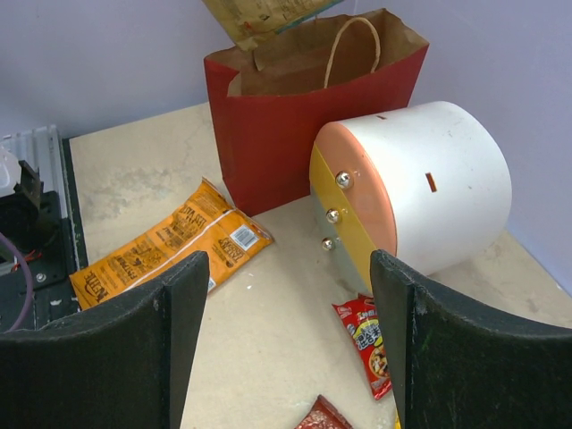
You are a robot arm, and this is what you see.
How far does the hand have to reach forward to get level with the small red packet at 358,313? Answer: About 12.9 centimetres.
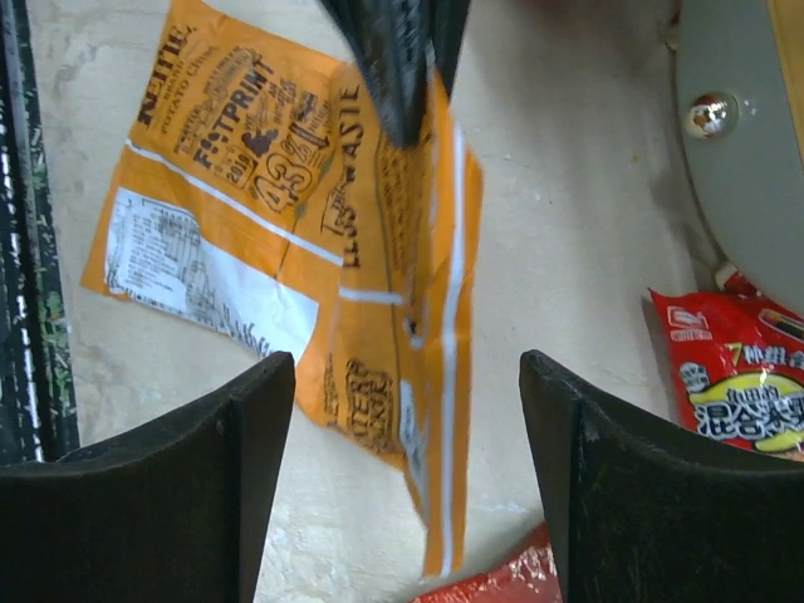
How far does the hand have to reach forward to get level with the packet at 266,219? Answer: About 10.6 centimetres.
